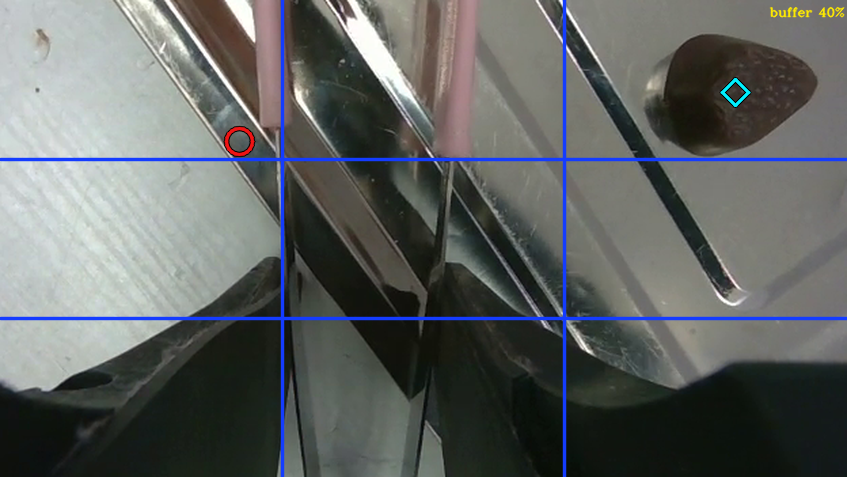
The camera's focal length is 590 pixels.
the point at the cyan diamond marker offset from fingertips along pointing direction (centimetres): 3.2
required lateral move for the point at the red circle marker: left
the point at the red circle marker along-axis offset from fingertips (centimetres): 2.3
